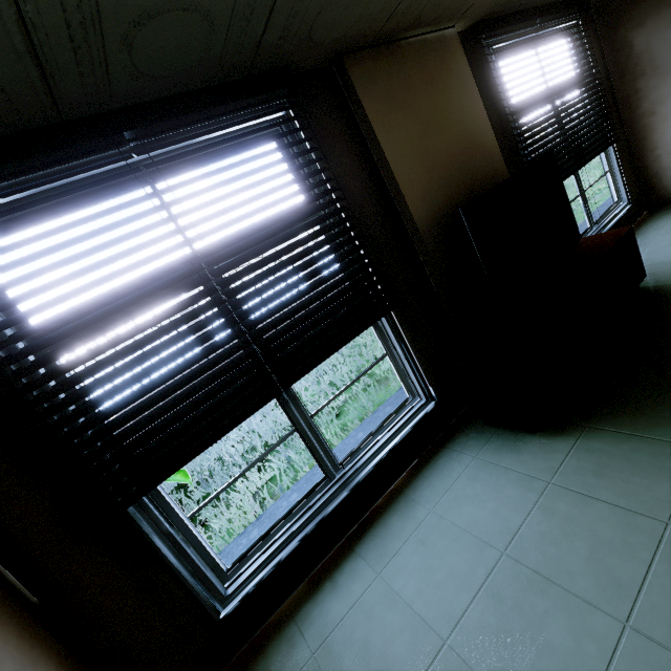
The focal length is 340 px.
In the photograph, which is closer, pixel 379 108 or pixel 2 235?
pixel 2 235

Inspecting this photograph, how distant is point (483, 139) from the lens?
9.66 ft

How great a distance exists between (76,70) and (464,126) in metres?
2.70

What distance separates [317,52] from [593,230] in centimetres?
385

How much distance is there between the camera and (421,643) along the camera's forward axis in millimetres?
1537

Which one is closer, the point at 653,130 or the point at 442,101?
the point at 442,101

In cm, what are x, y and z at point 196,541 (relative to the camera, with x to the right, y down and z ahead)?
(-77, 115, 187)

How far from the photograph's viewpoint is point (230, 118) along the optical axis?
6.42 feet

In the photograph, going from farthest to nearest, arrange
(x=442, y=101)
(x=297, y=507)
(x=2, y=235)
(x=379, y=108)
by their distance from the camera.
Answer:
(x=442, y=101), (x=379, y=108), (x=297, y=507), (x=2, y=235)

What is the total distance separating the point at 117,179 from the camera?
1716 mm

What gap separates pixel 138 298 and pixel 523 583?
229cm

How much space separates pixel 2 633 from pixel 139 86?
2400 millimetres

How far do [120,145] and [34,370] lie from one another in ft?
3.73

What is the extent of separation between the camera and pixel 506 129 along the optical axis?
327cm

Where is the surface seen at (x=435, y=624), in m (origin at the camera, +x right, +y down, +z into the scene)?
(0.47, 1.36, 1.58)

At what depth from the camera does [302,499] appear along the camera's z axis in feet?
7.16

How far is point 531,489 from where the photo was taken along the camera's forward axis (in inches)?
76.3

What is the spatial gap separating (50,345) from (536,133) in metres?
4.38

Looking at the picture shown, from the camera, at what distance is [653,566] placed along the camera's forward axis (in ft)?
4.51

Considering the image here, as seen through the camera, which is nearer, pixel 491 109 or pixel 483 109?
pixel 483 109

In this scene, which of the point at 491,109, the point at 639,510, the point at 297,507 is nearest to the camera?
the point at 639,510

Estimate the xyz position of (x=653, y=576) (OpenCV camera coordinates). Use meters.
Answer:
(1.28, 0.97, 1.35)

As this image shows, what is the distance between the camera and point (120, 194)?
165cm
